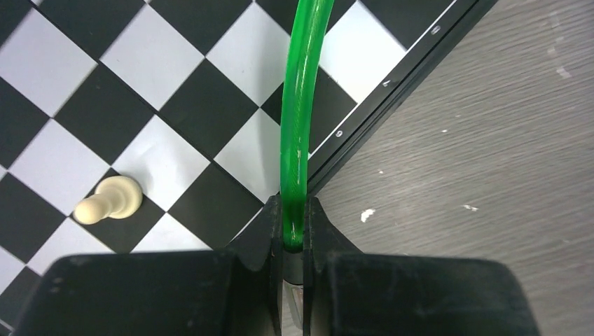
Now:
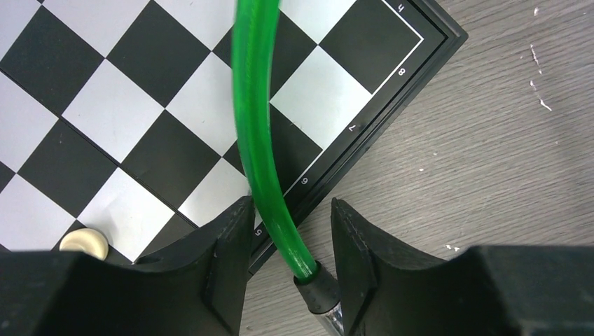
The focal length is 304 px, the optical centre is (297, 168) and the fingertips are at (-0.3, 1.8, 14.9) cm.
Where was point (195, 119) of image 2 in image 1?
[234, 68]
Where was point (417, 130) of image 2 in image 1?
[442, 92]
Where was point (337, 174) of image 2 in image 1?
[369, 129]
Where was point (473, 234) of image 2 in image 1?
[491, 195]
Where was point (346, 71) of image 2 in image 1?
[384, 25]
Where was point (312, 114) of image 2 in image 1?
[349, 67]
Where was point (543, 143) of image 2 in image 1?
[559, 108]
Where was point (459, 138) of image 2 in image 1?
[482, 101]
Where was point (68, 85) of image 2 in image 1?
[108, 29]
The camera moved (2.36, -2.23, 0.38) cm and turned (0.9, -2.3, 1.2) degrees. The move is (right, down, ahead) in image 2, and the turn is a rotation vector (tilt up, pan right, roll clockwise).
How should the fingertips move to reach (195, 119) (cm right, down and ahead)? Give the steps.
Same point in image 1: (234, 68)
Lens distortion: small
Without the rotation = (234, 68) rotated by (-0.9, 2.3, -1.2) degrees = (245, 75)
Parallax in x = 245 - 195 = 50 px
Pixels from centre = 245 - 297 = -52 px
Depth = (focal length * move right - pixels from centre * move ahead) / parallax = (304 * 2.36 - (-52) * 0.38) / 50 = (717.44 - (-19.76)) / 50 = 737.2 / 50 = 14.7 cm
Right of the camera = (x - centre x) * depth / focal length = (195 - 297) * 14.7 / 304 = -4.9 cm
Down from the camera = (y - centre y) * depth / focal length = (119 - 168) * 14.7 / 304 = -2.4 cm
From the fingertips = (right, down, depth) - fingertips = (-4.9, -2.4, 14.7) - (-0.3, 1.8, 14.9) = (-4.6, -4.2, -0.2) cm
Between the fingers? no
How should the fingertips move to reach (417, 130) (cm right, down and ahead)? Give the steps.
Same point in image 1: (442, 92)
Lens distortion: small
Without the rotation = (442, 92) rotated by (-0.9, 2.3, -1.2) degrees = (455, 92)
Parallax in x = 455 - 417 = 38 px
Pixels from centre = 455 - 297 = 158 px
Depth = (focal length * move right - pixels from centre * move ahead) / parallax = (304 * 2.36 - 158 * 0.38) / 38 = (717.44 - 60.04) / 38 = 657.4 / 38 = 17.3 cm
Right of the camera = (x - centre x) * depth / focal length = (417 - 297) * 17.3 / 304 = 6.8 cm
Down from the camera = (y - centre y) * depth / focal length = (130 - 168) * 17.3 / 304 = -2.2 cm
From the fingertips = (right, down, depth) - fingertips = (6.8, -2.2, 17.3) - (-0.3, 1.8, 14.9) = (7.1, -4.0, 2.4) cm
Between the fingers? no
